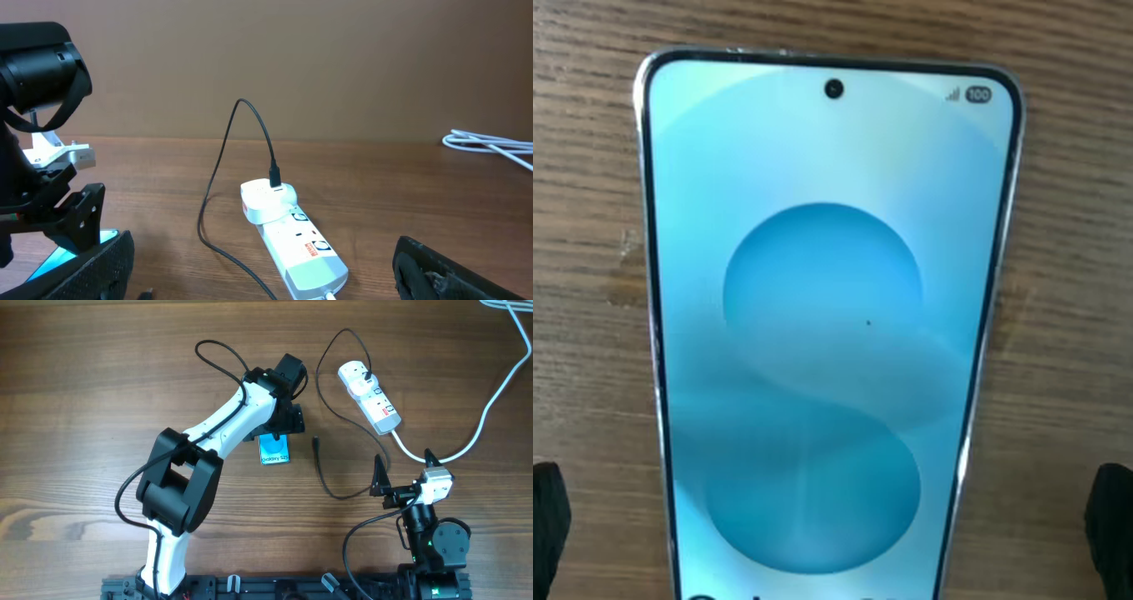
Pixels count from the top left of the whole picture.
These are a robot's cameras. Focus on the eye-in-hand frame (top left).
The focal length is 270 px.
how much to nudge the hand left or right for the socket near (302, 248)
Approximately 1.6 inches to the right.
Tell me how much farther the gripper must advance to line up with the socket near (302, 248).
Around 6.2 inches to go.
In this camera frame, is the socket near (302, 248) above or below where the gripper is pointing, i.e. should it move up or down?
Nudge it down.
